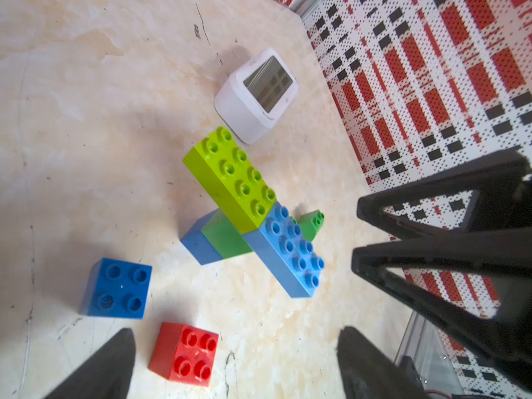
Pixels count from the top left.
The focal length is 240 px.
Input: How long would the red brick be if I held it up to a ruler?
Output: 46 mm
